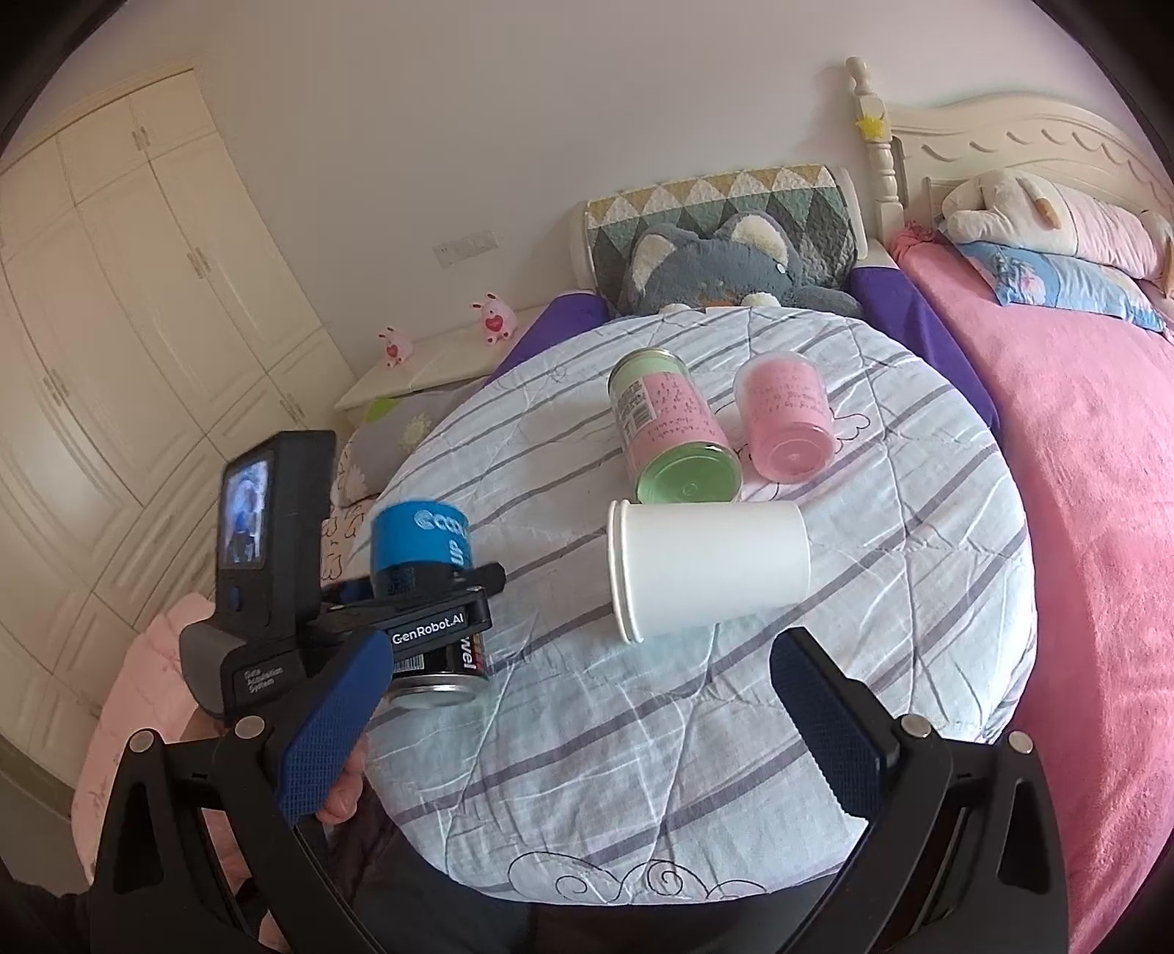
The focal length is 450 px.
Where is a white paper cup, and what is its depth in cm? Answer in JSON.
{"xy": [682, 564], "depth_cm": 19.3}
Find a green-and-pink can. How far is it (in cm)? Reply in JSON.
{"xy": [679, 455], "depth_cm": 24.5}
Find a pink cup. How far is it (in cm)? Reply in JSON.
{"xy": [780, 395], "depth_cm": 25.3}
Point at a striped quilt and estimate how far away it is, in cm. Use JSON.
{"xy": [609, 773], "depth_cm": 18.6}
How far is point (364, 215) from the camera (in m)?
1.310
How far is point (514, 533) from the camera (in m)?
0.329
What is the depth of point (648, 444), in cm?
25.7
